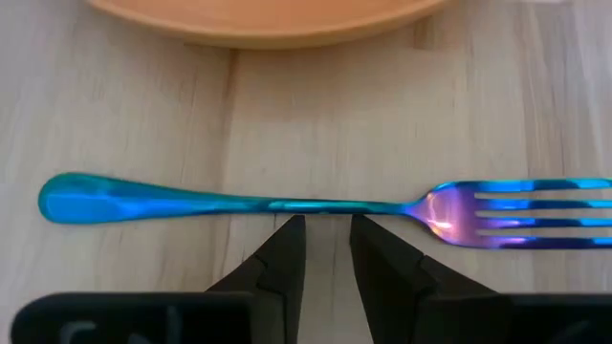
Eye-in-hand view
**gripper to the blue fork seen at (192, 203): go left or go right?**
Left for the blue fork seen at (192, 203).

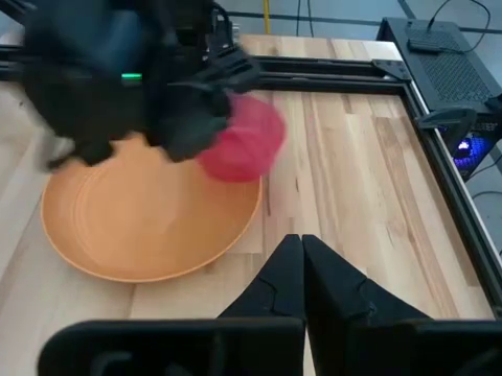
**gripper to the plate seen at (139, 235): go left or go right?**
Left for the plate seen at (139, 235).

